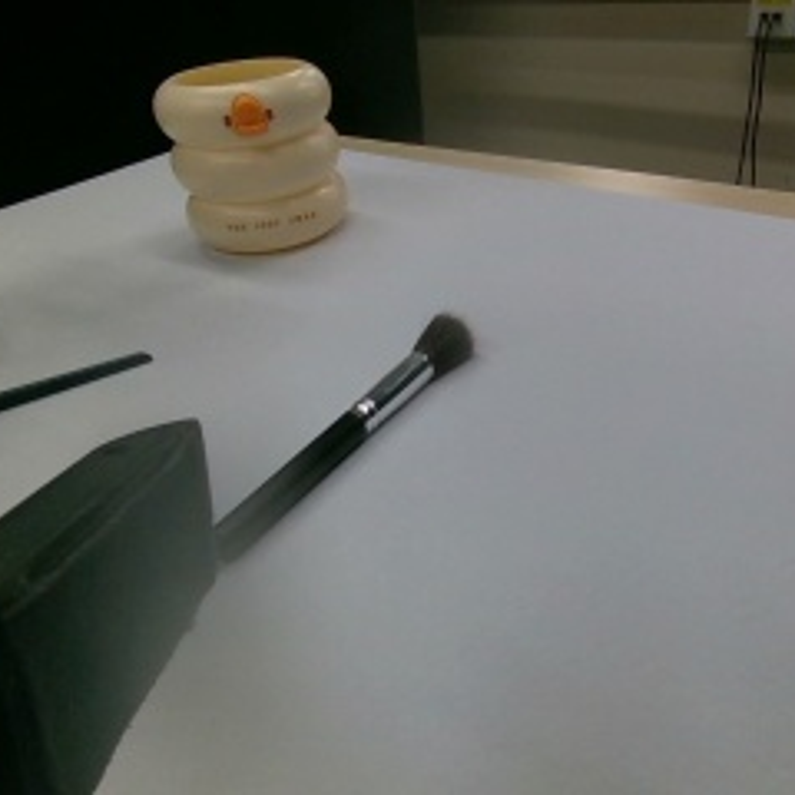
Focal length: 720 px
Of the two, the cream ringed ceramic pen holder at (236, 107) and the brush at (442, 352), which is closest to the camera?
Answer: The brush
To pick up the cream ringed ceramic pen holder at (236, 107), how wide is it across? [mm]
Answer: 97mm
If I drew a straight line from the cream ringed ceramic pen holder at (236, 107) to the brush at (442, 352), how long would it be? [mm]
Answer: 197mm
